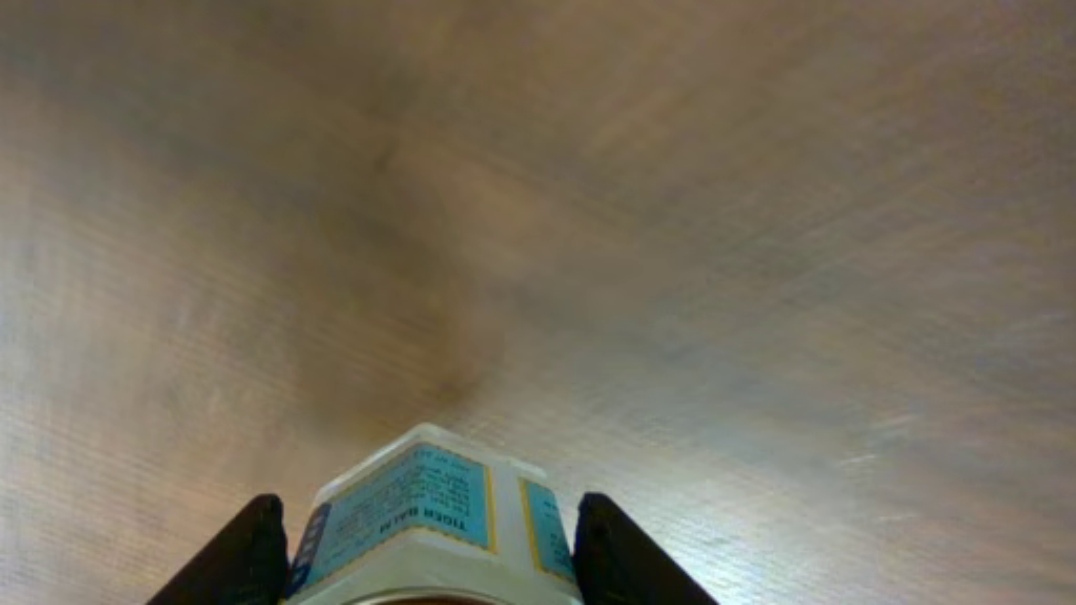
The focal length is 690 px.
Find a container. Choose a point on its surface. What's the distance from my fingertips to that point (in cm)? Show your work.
Where the fingertips would meet: pixel (433, 532), depth ≈ 9.5 cm
Container: pixel (429, 580), depth ≈ 7.3 cm
Ahead = object depth − fingertip depth = 7.3 − 9.5 = -2.2 cm
Right of the fingertips ≈ 0.0 cm
Down from the fingertips ≈ -0.3 cm
Distance = √(ahead² + right² + down²) = √((-2.2)² + 0.0² + (-0.3)²) = 2.2 cm
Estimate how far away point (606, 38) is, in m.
0.12
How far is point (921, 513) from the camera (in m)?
0.15
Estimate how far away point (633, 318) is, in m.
0.14
